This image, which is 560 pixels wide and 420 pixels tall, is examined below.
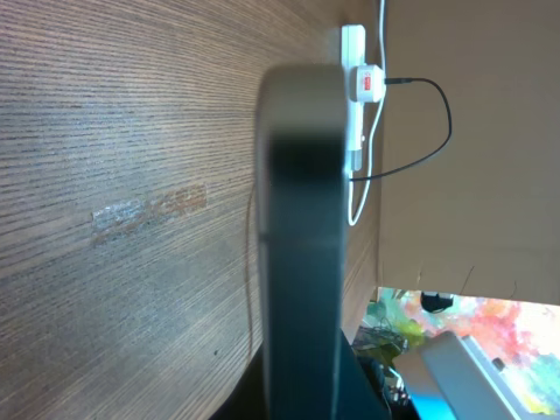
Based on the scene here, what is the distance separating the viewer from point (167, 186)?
219 mm

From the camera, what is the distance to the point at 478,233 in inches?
34.64

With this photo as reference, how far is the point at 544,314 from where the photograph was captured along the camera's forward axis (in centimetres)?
224.9

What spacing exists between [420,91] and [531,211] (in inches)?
14.80

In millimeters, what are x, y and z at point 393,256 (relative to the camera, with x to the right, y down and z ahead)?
(305, 123, 991)

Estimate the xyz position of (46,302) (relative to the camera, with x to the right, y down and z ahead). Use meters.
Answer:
(-0.094, 0.037, 0.158)

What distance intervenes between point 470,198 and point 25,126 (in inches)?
35.64

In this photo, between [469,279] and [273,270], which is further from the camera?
[469,279]

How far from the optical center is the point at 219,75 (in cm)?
25.8

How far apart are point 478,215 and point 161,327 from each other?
0.847 metres

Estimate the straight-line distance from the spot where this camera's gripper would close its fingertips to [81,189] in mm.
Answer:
125

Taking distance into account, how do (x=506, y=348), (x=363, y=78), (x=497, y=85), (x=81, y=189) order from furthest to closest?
1. (x=506, y=348)
2. (x=497, y=85)
3. (x=363, y=78)
4. (x=81, y=189)

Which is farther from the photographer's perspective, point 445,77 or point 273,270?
point 445,77

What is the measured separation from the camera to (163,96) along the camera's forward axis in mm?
212

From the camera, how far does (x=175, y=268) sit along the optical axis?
23.0cm

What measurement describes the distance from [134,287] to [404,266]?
2.925ft

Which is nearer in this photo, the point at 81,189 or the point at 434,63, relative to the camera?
the point at 81,189

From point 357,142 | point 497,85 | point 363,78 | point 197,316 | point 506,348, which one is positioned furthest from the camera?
point 506,348

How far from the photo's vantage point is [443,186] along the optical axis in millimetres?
886

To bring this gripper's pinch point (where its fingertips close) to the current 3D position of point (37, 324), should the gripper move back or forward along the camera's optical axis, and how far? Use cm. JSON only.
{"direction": "forward", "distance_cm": 6.1}

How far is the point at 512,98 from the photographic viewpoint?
781 millimetres

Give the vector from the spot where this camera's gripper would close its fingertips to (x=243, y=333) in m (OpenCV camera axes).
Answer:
(-0.036, 0.068, 0.220)

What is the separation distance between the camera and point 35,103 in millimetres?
149

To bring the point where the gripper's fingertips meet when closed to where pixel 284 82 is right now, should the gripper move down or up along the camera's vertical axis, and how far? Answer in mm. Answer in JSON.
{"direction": "up", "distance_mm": 51}

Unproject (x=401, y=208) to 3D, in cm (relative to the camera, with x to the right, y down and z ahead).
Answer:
(31.2, -0.4, 94.7)

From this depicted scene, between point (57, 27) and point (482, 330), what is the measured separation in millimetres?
2832

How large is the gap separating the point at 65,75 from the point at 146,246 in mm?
90
